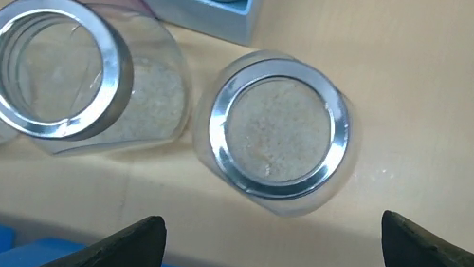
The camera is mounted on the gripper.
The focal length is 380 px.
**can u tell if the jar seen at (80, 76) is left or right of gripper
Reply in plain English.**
To reach the jar seen at (80, 76), the hand has to go left.

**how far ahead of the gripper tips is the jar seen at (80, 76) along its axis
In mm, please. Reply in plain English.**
Along where the gripper points, the separation between its tips and the jar seen at (80, 76) is 68 mm.

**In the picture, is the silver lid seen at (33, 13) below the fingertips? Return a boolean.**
False.

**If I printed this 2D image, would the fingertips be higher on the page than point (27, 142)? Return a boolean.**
False.

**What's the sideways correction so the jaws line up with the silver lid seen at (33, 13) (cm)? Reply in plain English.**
To be in line with the silver lid seen at (33, 13), the fingertips should slide 11.1 cm to the left.

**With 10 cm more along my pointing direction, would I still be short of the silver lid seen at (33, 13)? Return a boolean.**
false

